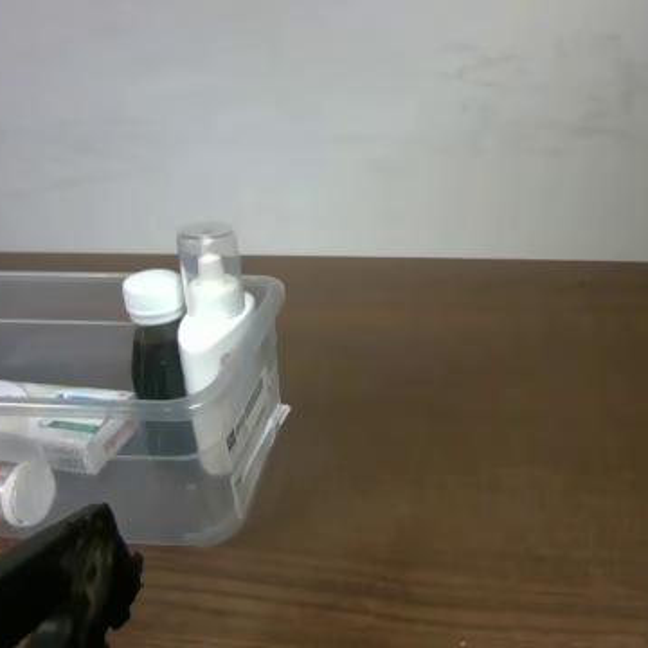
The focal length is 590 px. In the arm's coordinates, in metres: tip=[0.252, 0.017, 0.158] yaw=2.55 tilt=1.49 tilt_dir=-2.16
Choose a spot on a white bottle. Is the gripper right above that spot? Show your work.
White bottle: pixel (218, 303)
Going straight down, the gripper lands: below the image
Error right in the image ~ -0.100 m
Error up in the image ~ 0.213 m
Image right, in the arm's axes = (cos(yaw), sin(yaw)) = (cos(2.55), sin(2.55)) = (-0.830, 0.558)
Image up, in the arm's axes = (-sin(yaw), cos(yaw)) = (-0.558, -0.830)
Move = error right * image right + error up * image up = -0.100 * (-0.830, 0.558) + 0.213 * (-0.558, -0.830) = (-0.036, -0.233) m
Goal = tip + move = (0.252, 0.017) + (-0.036, -0.233) = (0.216, -0.216) m
Length of the move = sqrt((-0.036)**2 + (-0.233)**2) = 0.236 m
Lined up (within 0.02 m)? 0.236 >= 0.02, so no
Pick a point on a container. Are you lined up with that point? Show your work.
Container: pixel (27, 326)
Going straight down, the gripper lands: below the image
Error right in the image ~ -0.253 m
Error up in the image ~ 0.271 m
Image right, in the arm's axes = (cos(yaw), sin(yaw)) = (cos(2.55), sin(2.55)) = (-0.830, 0.558)
Image up, in the arm's axes = (-sin(yaw), cos(yaw)) = (-0.558, -0.830)
Move = error right * image right + error up * image up = -0.253 * (-0.830, 0.558) + 0.271 * (-0.558, -0.830) = (0.059, -0.366) m
Goal = tip + move = (0.252, 0.017) + (0.059, -0.366) = (0.311, -0.349) m
Length of the move = sqrt(0.059**2 + (-0.366)**2) = 0.371 m
Lined up (within 0.02 m)? 0.371 >= 0.02, so no
